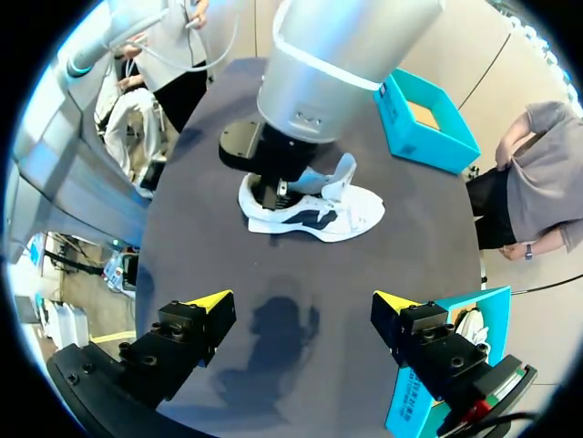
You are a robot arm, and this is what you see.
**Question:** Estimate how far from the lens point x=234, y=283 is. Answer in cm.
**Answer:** It's about 35.3 cm away.

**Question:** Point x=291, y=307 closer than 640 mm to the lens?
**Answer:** yes

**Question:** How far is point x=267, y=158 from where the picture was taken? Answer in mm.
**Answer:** 203 mm, roughly.

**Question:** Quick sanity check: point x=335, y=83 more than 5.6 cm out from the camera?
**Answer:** yes

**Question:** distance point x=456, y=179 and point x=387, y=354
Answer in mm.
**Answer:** Estimated: 598 mm.

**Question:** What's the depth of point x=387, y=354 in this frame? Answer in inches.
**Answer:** Roughly 12.9 in from the viewpoint.

